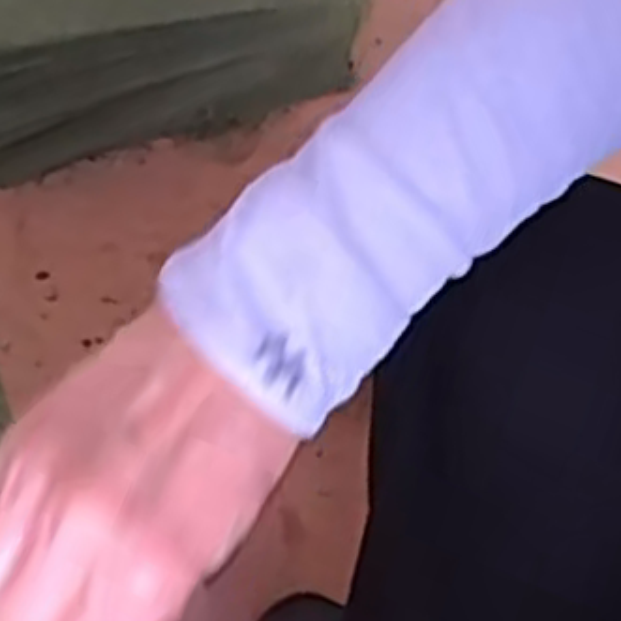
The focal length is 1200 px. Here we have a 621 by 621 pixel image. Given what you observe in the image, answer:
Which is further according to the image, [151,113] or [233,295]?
[151,113]

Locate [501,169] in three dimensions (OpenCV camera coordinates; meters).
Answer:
(0.053, -0.040, 0.344)

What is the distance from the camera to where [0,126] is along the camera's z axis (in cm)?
88.5

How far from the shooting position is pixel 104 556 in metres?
0.318

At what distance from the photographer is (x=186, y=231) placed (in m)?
0.925

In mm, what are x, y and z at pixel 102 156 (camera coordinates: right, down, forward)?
(-166, -122, 947)

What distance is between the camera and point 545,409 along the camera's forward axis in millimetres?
473

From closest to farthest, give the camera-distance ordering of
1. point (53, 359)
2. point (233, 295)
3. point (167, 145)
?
point (233, 295), point (53, 359), point (167, 145)

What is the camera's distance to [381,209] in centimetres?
33.9

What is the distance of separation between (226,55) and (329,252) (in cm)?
57.8

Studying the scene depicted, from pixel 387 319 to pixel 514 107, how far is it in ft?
0.228

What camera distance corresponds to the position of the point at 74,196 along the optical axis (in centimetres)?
91.7

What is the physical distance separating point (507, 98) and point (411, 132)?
1.09 inches

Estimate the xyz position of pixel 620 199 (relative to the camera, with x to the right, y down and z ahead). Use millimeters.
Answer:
(107, -39, 434)

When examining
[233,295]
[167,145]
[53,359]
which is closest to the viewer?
[233,295]

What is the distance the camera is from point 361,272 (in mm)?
343

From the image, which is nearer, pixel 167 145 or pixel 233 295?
pixel 233 295

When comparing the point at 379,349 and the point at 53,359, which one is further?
the point at 53,359

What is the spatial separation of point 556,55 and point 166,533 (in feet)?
0.545

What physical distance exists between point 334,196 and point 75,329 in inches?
22.31

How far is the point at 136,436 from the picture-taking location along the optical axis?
0.330m

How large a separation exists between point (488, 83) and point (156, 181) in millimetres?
621

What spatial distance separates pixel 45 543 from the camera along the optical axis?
32.7 centimetres
